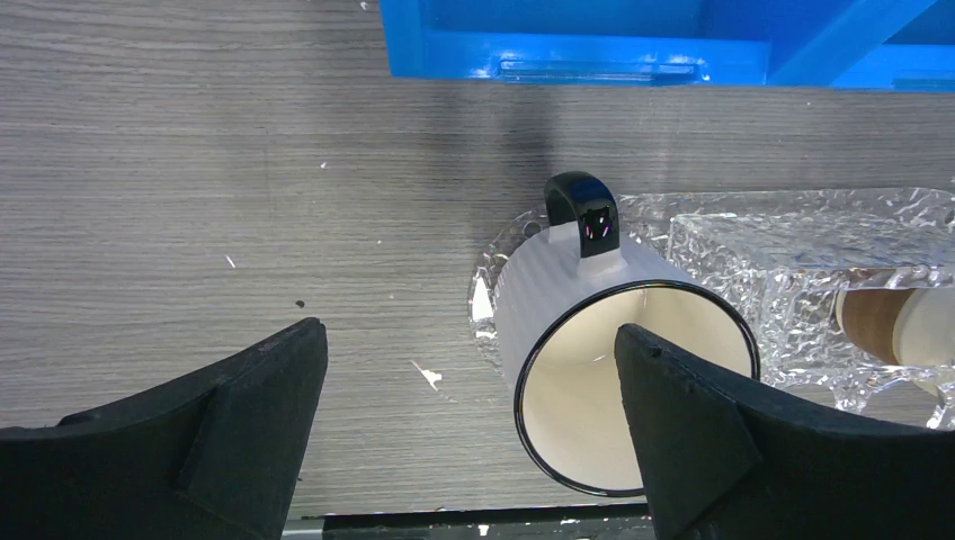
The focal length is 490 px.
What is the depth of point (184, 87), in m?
0.217
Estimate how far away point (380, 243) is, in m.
0.248
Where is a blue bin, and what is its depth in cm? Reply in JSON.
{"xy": [850, 44], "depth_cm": 15.9}
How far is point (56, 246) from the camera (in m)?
0.237
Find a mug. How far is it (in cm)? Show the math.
Pixel: (585, 284)
Edge pixels: (516, 421), (667, 264)
Apparent span = sqrt((667 - 516)^2 + (421 - 264)^2) = 218 px
True span: about 7.6 cm
Depth = focal length * true span / apparent span = 490 * 7.6 / 218 = 17.1 cm
